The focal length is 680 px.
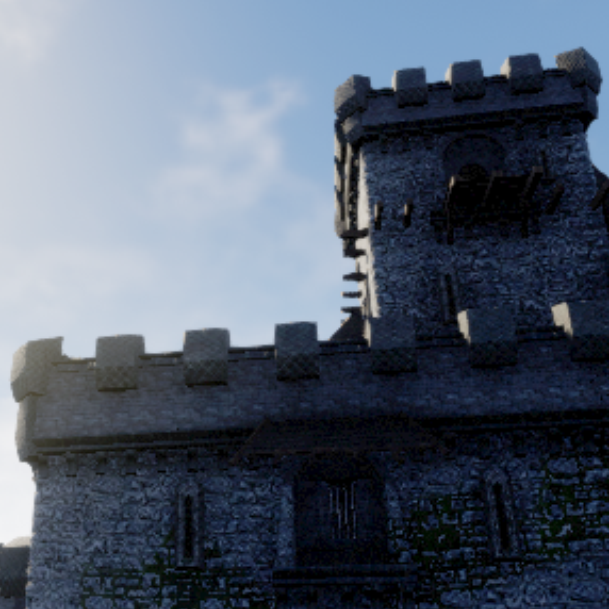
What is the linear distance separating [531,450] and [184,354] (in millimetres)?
11121

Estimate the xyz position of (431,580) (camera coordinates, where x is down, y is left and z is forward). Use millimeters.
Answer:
(8009, -3630, 19243)

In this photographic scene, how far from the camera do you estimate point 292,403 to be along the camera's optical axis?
21509 millimetres

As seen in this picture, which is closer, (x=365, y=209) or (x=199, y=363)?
(x=199, y=363)

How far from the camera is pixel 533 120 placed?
3334 cm

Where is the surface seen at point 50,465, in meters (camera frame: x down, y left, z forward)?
(5.32, 8.42, 21.27)

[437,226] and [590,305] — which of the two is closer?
[590,305]

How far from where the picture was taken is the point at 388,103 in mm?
33984

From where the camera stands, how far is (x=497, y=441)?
21087mm

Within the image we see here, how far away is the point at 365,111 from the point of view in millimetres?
33831

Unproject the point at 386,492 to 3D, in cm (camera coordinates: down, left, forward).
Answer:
(577, -244, 2038)

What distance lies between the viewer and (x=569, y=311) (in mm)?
21976

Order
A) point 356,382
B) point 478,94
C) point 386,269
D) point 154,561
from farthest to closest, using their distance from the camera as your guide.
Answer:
point 478,94 → point 386,269 → point 356,382 → point 154,561

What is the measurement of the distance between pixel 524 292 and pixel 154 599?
1935 cm

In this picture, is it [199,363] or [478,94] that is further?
[478,94]

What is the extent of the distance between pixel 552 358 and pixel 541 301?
803cm

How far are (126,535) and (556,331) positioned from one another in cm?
1492

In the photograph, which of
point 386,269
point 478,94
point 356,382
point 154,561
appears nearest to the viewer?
point 154,561

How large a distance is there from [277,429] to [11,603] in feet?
42.0

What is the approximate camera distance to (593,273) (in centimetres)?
2988

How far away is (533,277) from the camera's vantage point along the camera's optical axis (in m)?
29.9

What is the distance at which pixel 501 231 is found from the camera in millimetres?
30870

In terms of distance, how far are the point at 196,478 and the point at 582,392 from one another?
1203cm
